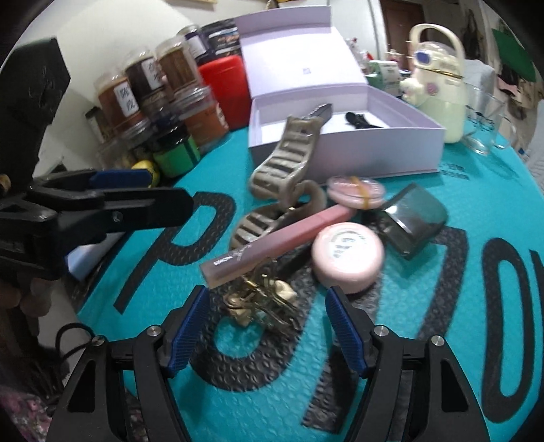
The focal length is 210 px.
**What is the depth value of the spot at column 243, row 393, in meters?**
approx. 0.099 meters

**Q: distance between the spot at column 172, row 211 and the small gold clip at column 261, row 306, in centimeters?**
approx. 7.1 centimeters

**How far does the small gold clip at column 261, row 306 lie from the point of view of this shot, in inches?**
approx. 4.5 inches

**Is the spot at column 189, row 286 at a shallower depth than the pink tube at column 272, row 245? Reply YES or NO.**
NO

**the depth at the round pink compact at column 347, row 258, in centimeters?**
approx. 12.4 centimeters

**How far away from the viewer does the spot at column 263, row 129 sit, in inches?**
approx. 13.3 inches

